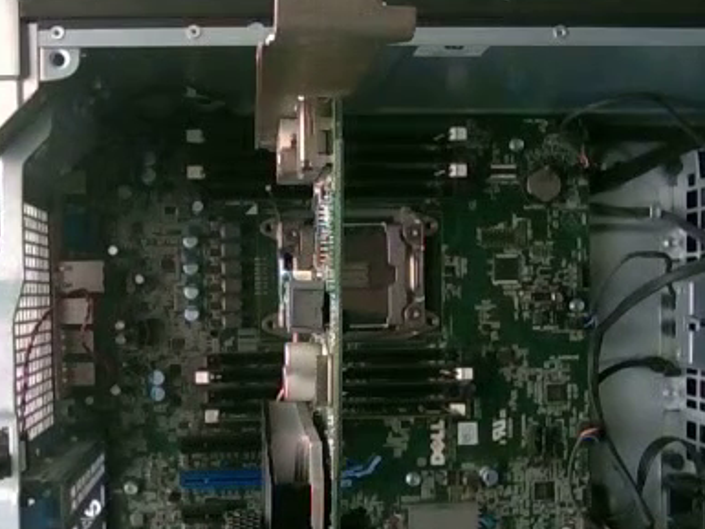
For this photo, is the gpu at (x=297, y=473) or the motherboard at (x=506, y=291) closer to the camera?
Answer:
the gpu
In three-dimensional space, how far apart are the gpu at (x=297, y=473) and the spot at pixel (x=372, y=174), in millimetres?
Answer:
302 mm
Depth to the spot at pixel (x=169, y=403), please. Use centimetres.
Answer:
40.3 cm
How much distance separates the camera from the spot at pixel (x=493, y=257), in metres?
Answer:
0.436 m
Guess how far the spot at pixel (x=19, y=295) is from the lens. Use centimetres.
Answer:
25.9 cm
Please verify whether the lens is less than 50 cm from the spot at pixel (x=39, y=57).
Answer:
yes
